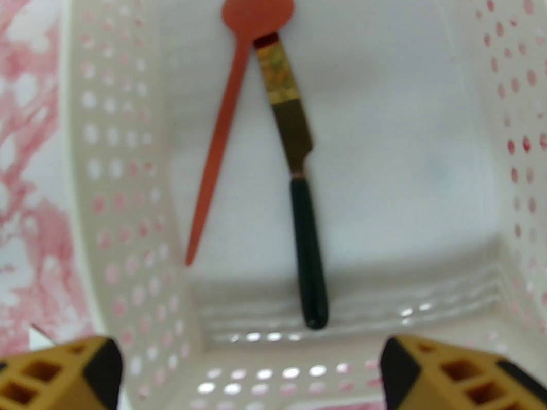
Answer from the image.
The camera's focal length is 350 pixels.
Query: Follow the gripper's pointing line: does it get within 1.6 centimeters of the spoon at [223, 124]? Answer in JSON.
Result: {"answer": false}
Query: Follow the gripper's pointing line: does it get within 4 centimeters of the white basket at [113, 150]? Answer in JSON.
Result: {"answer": false}
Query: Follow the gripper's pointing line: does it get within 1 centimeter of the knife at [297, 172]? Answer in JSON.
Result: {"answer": false}
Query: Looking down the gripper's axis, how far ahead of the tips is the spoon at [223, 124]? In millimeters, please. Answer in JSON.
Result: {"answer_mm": 127}
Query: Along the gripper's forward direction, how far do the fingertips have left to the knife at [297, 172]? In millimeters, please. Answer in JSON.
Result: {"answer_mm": 107}
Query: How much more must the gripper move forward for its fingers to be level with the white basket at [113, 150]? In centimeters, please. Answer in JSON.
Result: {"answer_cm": 8.1}
